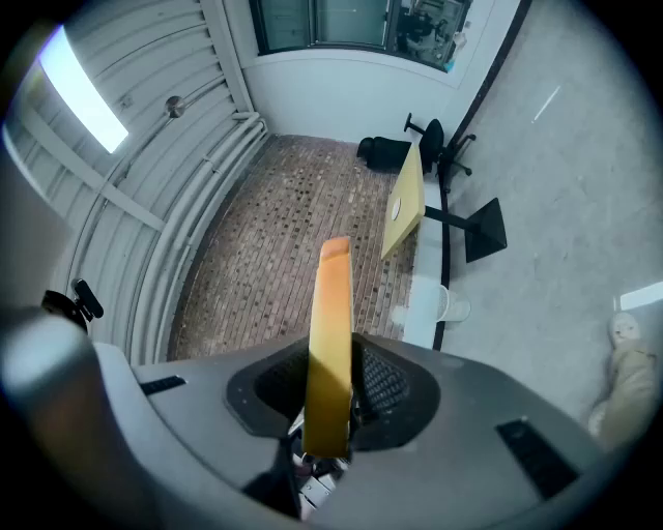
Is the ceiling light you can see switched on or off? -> Switched on
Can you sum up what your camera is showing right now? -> I see a tilted, wide-angle view of a room with a small table, an office chair, a brick-patterned wall, a window and part of a person, with a long orange-yellow piece in front of me.
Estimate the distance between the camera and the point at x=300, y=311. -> 1.27 meters
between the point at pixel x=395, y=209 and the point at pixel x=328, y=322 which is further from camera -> the point at pixel x=395, y=209
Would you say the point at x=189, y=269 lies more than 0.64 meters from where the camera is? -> yes
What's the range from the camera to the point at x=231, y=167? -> 1.55 meters
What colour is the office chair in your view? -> Black
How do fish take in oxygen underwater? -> Most fish use their gills to take oxygen from the water.
